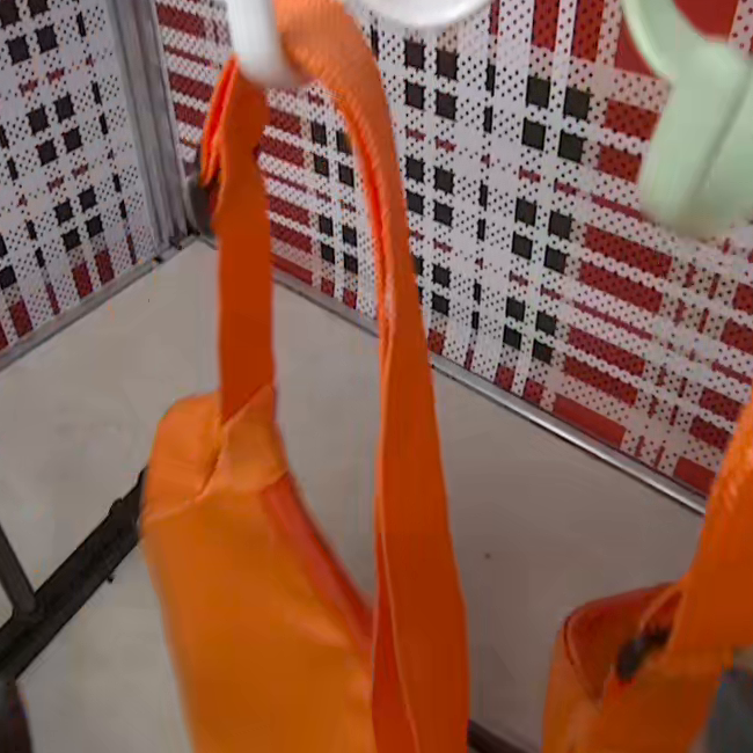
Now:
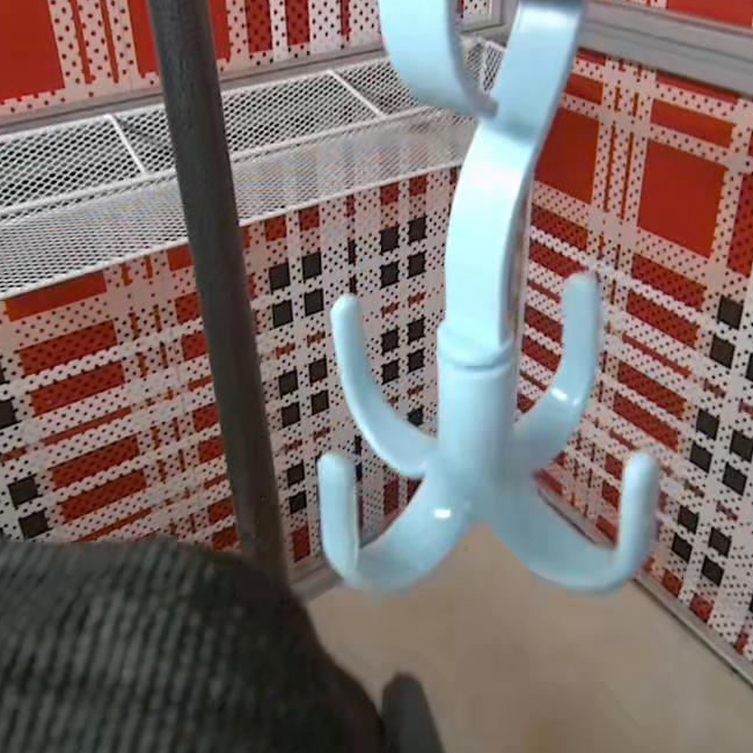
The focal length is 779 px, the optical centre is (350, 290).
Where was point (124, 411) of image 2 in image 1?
out of view
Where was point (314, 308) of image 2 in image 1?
out of view
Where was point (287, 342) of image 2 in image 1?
out of view
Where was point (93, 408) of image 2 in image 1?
out of view
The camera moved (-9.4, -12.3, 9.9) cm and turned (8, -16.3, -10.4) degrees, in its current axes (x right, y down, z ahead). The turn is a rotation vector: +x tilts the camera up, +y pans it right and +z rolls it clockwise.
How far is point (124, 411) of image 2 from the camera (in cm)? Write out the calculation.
Same point in image 1: out of view, so can't triangulate
Depth ≈ 61.3 cm
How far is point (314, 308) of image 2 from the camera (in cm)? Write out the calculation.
Same point in image 1: out of view, so can't triangulate
Depth ≈ 68.4 cm
